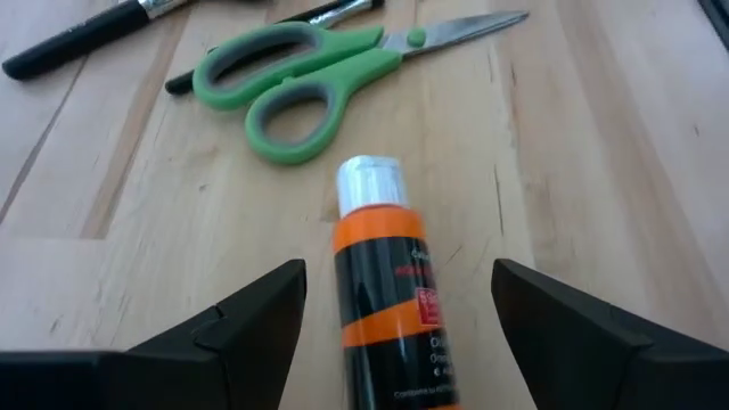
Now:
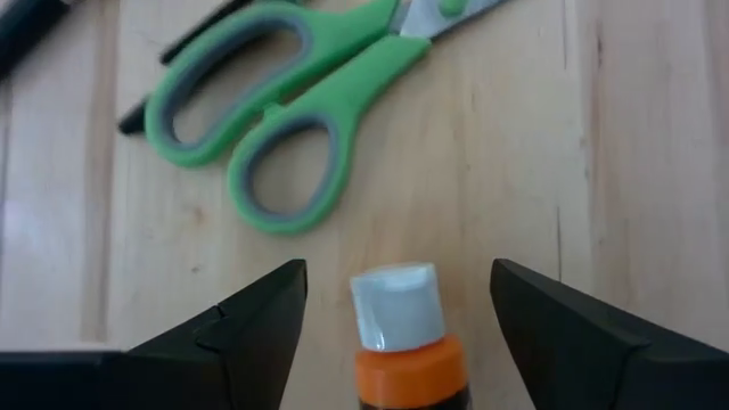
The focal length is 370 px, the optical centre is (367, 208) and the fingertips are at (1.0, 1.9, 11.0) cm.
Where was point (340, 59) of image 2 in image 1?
[340, 56]
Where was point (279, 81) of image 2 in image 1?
[296, 62]
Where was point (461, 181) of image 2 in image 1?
[423, 142]
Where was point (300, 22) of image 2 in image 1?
[314, 32]
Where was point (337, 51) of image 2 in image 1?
[339, 51]
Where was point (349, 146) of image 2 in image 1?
[341, 108]
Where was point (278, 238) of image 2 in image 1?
[277, 168]
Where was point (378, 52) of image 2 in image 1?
[367, 55]
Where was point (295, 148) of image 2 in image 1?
[300, 110]
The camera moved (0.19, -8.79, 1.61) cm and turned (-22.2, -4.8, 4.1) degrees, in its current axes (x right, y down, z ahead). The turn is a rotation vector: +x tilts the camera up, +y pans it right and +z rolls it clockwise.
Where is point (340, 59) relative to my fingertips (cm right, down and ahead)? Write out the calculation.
In image 1: (340, 56)
Lens distortion: small
With the camera's turn undone = (340, 56) rotated by (22.2, 4.8, -4.1) degrees = (348, -152)
Disparity in y = -152 - 59 = -211 px
Pixels from centre = -152 - 208 = -360 px
Depth = (focal length * move down - pixels from centre * move ahead) / disparity = (370 * (-8.79) - (-360) * 1.61) / (-211) = (-3252.3 - (-579.6)) / (-211) = -2672.7 / (-211) = 12.7 cm
Right of the camera = (x - centre x) * depth / focal length = (340 - 367) * 12.7 / 370 = -0.9 cm
Down from the camera = (y - centre y) * depth / focal length = (59 - 208) * 12.7 / 370 = -5.1 cm
From the fingertips = (right, down, depth) - fingertips = (-0.9, -5.1, 12.7) - (1.0, 1.9, 11.0) = (-1.9, -7.0, 1.7) cm
Would closing now pinch that exact spot? no
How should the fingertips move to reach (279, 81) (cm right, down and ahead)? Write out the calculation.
In image 1: (296, 62)
Lens distortion: small
With the camera's turn undone = (296, 62) rotated by (22.2, 4.8, -4.1) degrees = (294, -134)
Disparity in y = -134 - 81 = -215 px
Pixels from centre = -134 - 208 = -342 px
Depth = (focal length * move down - pixels from centre * move ahead) / disparity = (370 * (-8.79) - (-342) * 1.61) / (-215) = (-3252.3 - (-550.62)) / (-215) = -2701.68 / (-215) = 12.6 cm
Right of the camera = (x - centre x) * depth / focal length = (279 - 367) * 12.6 / 370 = -3.0 cm
Down from the camera = (y - centre y) * depth / focal length = (81 - 208) * 12.6 / 370 = -4.3 cm
From the fingertips = (right, down, depth) - fingertips = (-3.0, -4.3, 12.6) - (1.0, 1.9, 11.0) = (-4.0, -6.2, 1.6) cm
Would closing now pinch that exact spot? no
